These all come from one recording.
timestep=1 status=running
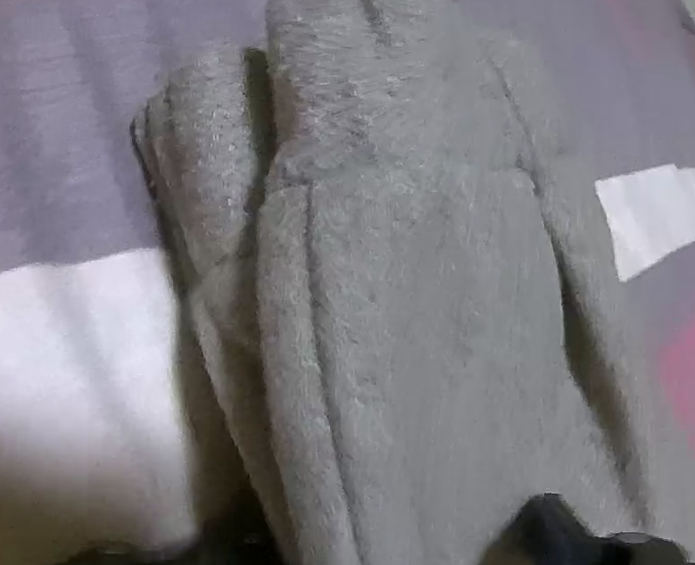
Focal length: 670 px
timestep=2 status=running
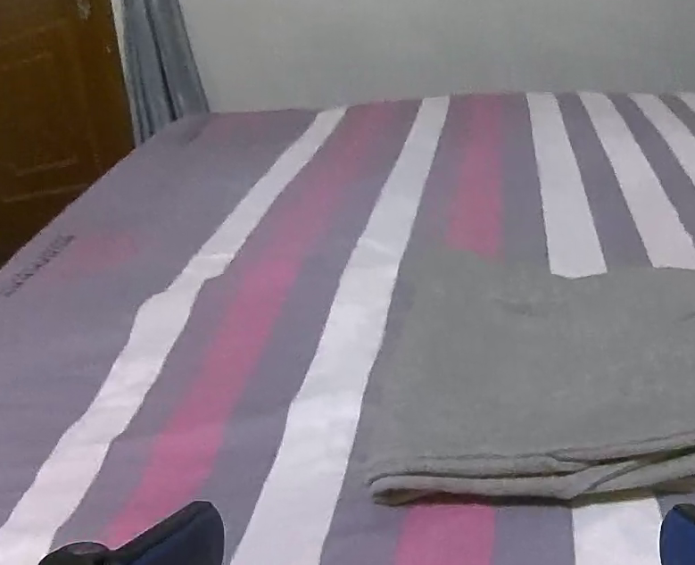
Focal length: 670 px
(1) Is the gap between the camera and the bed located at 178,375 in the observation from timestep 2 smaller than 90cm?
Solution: yes
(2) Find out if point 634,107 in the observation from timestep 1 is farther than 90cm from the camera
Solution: no
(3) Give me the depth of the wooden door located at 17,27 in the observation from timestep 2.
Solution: 206.6cm, roughly.
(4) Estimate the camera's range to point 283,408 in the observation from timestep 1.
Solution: It's about 10.0cm away.
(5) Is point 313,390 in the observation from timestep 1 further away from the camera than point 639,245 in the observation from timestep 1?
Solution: no
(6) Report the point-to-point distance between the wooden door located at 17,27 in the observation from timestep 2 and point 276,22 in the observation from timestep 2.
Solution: Estimated: 97.5cm.
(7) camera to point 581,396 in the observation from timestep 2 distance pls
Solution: I'd estimate 41.2cm.
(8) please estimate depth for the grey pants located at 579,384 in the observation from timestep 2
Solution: 42.2cm.
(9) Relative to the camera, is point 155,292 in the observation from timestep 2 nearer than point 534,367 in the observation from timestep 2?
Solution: no
